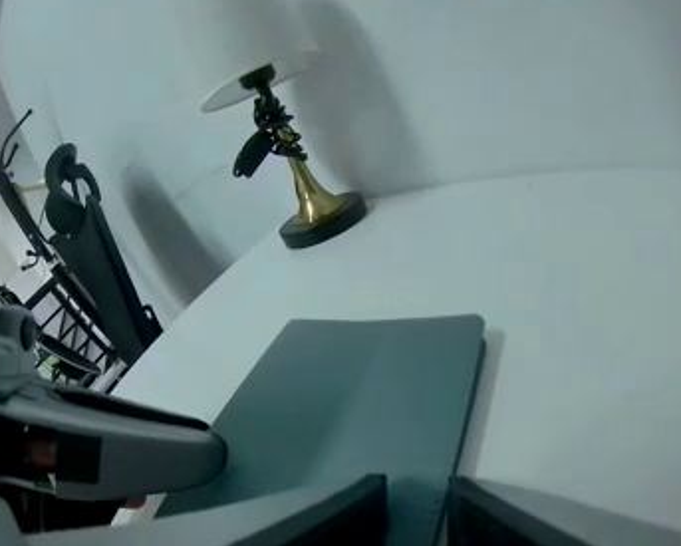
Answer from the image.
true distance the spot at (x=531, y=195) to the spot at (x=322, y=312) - 250 mm
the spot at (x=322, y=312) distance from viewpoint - 258 mm
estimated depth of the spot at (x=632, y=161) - 248 mm
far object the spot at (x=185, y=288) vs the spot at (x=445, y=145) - the spot at (x=185, y=288)
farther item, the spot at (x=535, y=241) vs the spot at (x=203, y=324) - the spot at (x=203, y=324)
